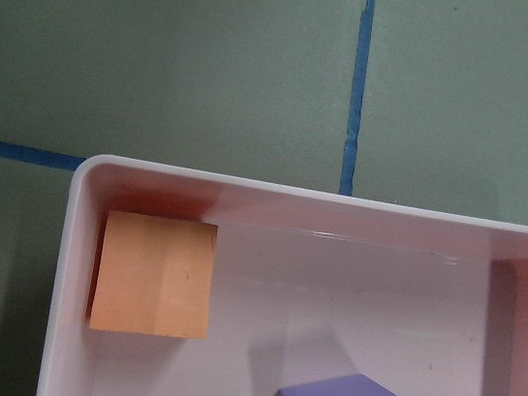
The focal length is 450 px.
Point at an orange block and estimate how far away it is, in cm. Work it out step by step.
Position in the image: (151, 289)
Endpoints: (147, 334), (159, 217)
Span in pixels = sqrt((159 - 147)^2 + (334 - 217)^2) = 118 px
True span ≈ 6.3 cm
Distance = focal length * true span / span in pixels = 450 * 6.3 / 118 = 24.0 cm
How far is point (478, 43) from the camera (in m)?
0.37
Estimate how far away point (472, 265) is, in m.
0.35
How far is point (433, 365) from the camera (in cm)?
33.3
